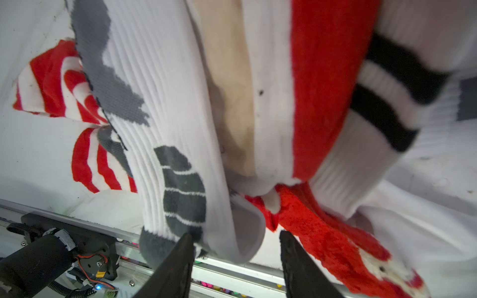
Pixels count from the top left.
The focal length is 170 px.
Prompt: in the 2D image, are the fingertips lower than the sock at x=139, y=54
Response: yes

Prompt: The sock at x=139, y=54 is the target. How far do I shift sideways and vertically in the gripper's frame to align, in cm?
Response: left 4.5 cm and up 8.8 cm

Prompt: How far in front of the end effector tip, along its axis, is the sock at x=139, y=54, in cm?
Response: 2.4 cm

